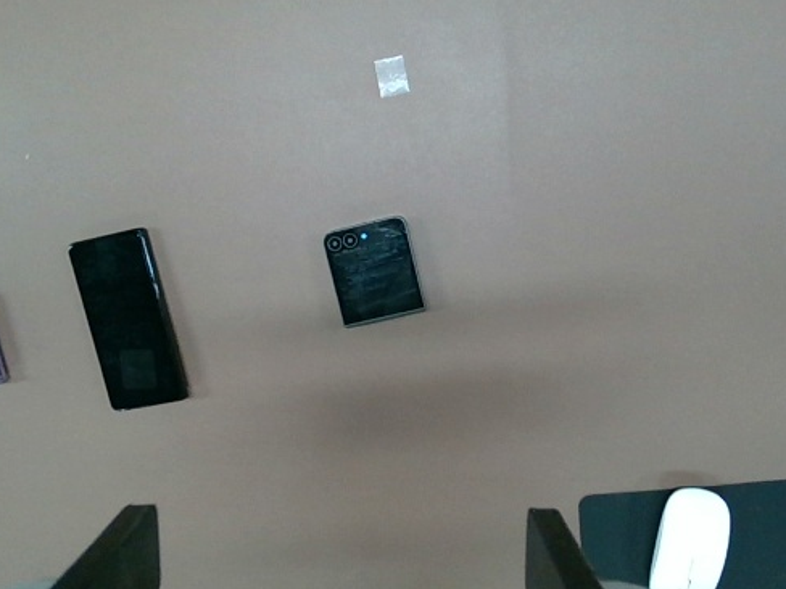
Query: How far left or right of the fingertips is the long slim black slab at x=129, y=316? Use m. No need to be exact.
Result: left by 0.22m
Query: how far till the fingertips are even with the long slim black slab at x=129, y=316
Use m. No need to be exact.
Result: 0.39m
